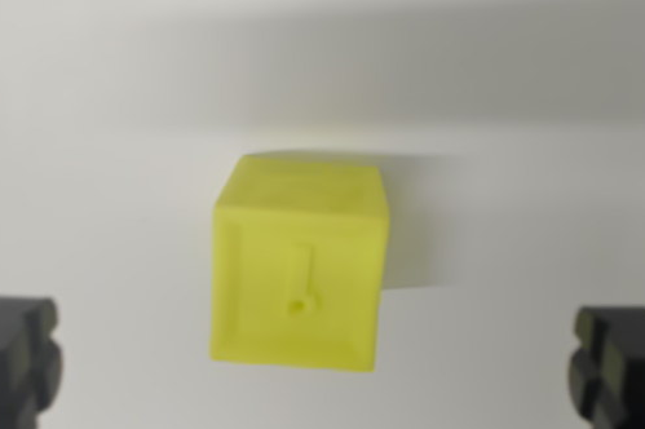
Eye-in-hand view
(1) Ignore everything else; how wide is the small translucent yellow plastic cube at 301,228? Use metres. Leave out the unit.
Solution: 0.05
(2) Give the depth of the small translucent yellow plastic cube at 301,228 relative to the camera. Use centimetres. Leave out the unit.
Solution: 20
